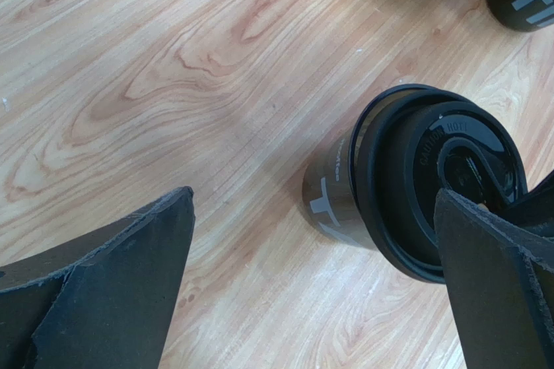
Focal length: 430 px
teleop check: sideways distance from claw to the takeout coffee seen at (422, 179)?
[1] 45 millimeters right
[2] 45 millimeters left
1
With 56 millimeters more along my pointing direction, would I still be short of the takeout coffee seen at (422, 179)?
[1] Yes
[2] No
2
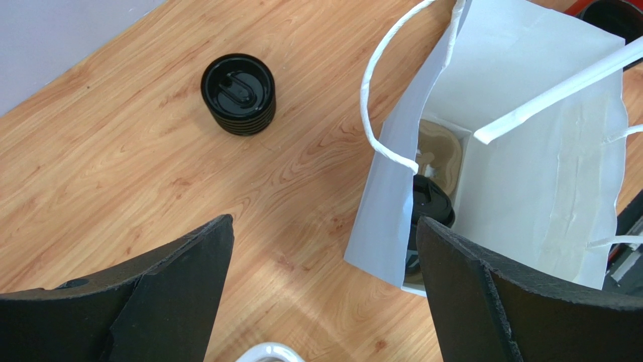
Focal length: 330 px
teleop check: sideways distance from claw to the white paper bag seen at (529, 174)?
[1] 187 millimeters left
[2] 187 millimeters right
2
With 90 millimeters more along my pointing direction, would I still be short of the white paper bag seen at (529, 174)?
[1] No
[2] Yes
2
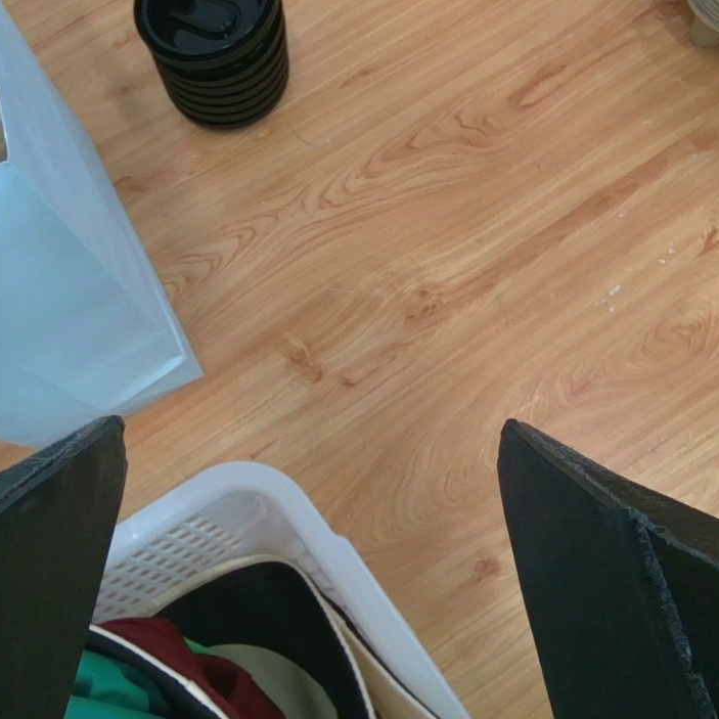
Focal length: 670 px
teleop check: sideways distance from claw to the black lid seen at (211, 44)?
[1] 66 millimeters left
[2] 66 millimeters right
1
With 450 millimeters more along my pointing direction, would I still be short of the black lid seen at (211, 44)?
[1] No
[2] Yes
1
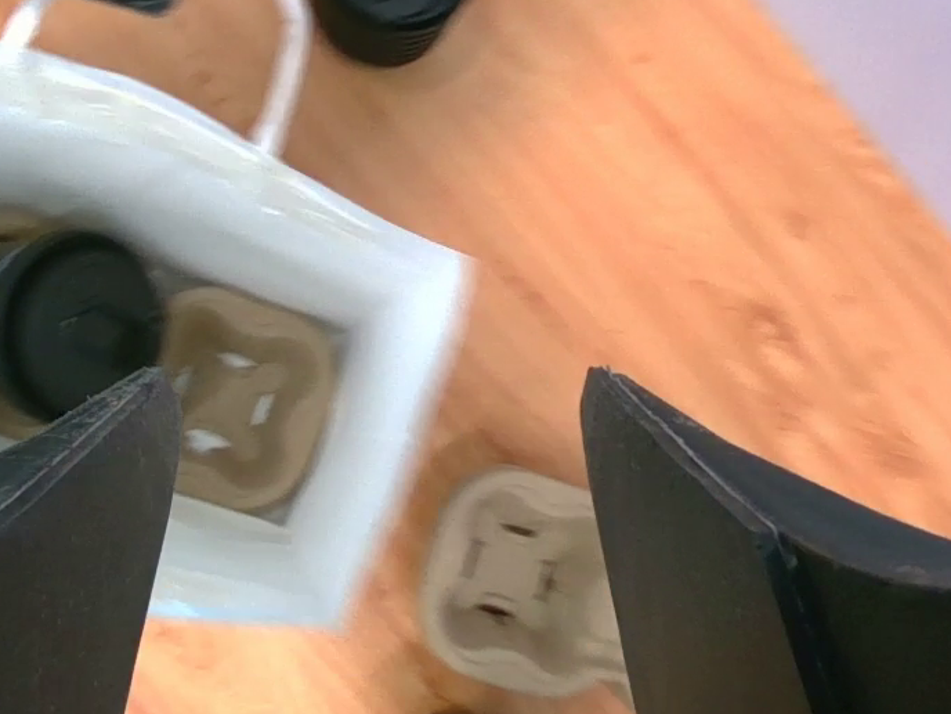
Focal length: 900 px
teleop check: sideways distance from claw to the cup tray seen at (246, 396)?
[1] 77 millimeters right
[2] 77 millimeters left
2
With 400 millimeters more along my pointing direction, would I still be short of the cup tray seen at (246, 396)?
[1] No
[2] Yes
1
